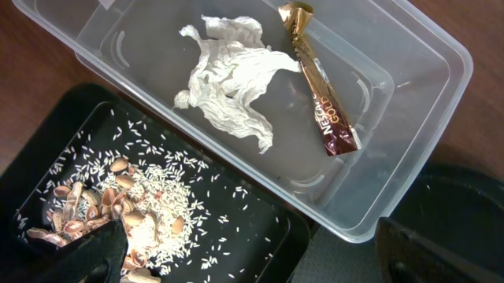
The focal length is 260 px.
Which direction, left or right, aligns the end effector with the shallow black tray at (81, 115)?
Left.

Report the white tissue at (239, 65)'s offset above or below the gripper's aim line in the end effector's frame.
Up: 3.1 cm.

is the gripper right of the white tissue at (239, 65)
Yes.

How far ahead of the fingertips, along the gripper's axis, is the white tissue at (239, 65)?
17.9 cm.

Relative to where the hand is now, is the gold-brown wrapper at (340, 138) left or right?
Right.

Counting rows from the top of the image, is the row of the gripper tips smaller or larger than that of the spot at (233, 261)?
Smaller.

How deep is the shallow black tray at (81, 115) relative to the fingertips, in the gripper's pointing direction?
17.9 cm.

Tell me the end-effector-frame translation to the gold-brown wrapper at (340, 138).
Right: 9.3 cm; down: 4.3 cm; forward: 17.4 cm.

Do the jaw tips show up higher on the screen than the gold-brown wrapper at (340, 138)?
No.

